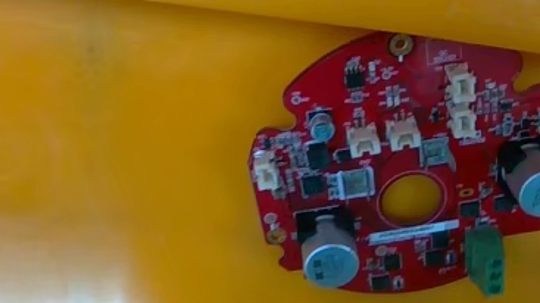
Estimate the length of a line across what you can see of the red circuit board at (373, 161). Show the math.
Real span ≈ 7.3 cm
Endpoints: (252, 148), (496, 176)
Span in pixels = sqrt((496 - 252)^2 + (176 - 148)^2) = 246 px
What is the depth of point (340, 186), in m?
0.17
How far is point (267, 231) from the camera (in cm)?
17.8
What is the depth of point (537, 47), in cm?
10.4
